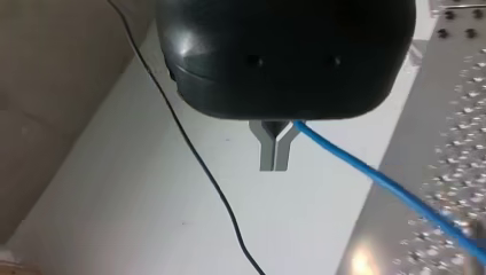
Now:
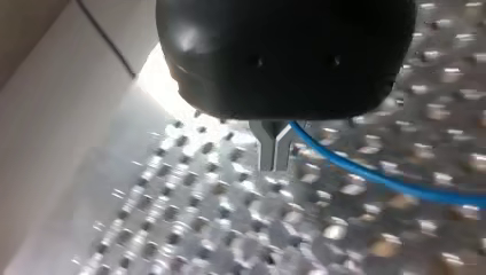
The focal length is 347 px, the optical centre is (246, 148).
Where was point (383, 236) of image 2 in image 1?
out of view
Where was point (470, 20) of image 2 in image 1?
out of view
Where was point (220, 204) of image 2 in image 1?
out of view
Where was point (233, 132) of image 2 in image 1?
out of view
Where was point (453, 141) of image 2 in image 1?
out of view
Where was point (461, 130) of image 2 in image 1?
out of view
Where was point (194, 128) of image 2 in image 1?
out of view
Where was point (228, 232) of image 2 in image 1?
out of view
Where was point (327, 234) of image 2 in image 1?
out of view
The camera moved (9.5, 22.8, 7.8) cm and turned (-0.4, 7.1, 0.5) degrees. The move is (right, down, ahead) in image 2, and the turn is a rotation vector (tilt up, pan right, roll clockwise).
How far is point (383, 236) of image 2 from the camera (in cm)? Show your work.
Same point in image 1: out of view, so can't triangulate
Estimated depth ≈ 13.3 cm
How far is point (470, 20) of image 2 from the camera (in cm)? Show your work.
Same point in image 1: out of view, so can't triangulate
Estimated depth ≈ 16.3 cm
